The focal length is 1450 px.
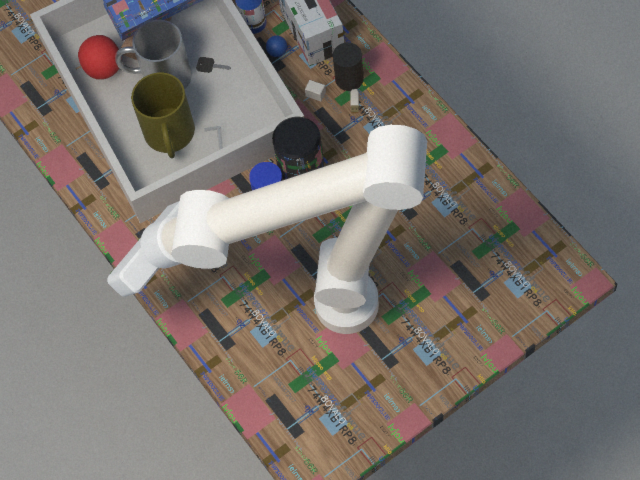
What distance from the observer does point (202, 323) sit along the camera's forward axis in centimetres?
221.2

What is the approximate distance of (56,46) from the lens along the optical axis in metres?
2.447

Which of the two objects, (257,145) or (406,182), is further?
(257,145)

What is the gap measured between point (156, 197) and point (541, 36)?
1.189 meters

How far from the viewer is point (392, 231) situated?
2.257 metres

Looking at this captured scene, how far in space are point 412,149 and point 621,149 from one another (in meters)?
1.317

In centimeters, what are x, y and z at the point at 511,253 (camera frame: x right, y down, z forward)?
(29.4, 2.1, 222.7)

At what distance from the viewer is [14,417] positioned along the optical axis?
282.2 centimetres

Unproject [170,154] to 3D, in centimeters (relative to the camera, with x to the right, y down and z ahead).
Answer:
(-23.4, -13.4, 227.5)

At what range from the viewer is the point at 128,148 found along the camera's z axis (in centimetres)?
235.1

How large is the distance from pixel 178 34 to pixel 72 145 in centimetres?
25.1

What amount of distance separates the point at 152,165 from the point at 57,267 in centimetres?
69.9

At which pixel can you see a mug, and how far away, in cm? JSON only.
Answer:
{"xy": [158, 46], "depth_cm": 238.5}

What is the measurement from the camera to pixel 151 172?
2.329 metres

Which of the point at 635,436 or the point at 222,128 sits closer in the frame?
the point at 222,128

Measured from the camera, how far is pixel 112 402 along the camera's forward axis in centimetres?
282.1

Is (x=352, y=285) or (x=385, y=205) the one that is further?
(x=352, y=285)

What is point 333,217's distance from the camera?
7.463ft
